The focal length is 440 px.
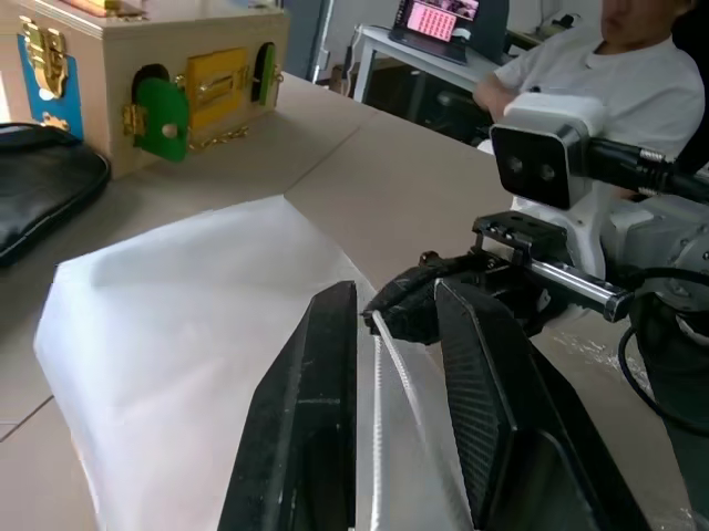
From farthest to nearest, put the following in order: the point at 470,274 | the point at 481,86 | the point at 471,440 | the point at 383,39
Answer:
the point at 383,39
the point at 481,86
the point at 470,274
the point at 471,440

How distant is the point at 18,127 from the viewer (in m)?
0.361

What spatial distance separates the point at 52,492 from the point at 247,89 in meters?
0.461

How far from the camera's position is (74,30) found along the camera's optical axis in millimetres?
330

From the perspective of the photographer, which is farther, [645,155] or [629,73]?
[629,73]

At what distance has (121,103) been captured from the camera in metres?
0.369

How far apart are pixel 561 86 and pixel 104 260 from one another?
3.615ft

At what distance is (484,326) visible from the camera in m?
0.073

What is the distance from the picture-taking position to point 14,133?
348mm

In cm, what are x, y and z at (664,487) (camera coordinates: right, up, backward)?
(21.2, -15.1, -29.9)

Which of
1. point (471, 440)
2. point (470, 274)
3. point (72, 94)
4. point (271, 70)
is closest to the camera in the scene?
point (471, 440)

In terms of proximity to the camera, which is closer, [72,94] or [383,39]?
[72,94]

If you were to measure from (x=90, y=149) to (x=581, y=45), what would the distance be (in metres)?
1.081

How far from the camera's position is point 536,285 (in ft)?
0.658

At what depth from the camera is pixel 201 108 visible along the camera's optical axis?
1.486 ft

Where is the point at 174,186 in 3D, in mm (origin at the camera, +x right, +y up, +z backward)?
(-175, 80, -415)

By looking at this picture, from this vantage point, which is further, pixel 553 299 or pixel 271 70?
pixel 271 70

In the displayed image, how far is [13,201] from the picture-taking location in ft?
1.003

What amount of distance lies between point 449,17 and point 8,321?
64.72 inches

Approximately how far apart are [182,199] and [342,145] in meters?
0.261

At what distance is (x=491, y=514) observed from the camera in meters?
0.064

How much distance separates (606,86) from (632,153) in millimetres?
977

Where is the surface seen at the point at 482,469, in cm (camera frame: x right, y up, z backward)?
(1.9, -3.0, -6.4)
